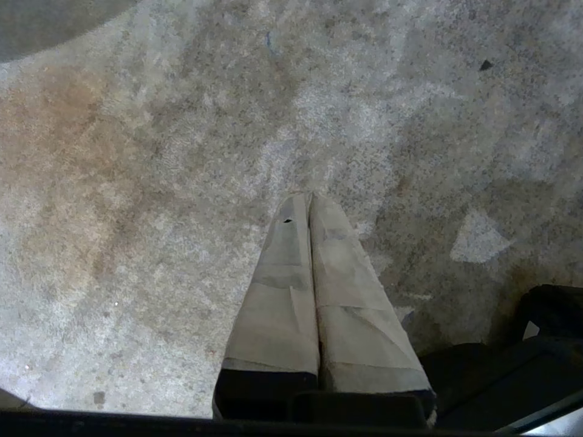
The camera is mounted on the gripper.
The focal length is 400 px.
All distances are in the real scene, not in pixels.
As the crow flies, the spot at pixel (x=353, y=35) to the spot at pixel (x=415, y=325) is 14.7 inches.
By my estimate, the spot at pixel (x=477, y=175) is 19.3 inches from the camera.
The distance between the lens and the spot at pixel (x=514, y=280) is 20.5 inches.
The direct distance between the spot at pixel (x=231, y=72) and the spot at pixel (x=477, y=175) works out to 12.7 inches.
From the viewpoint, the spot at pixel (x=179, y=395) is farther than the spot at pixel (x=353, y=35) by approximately 3.8 inches.
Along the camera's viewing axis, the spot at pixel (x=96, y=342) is 21.0 inches out.
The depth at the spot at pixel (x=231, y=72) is 18.1 inches.
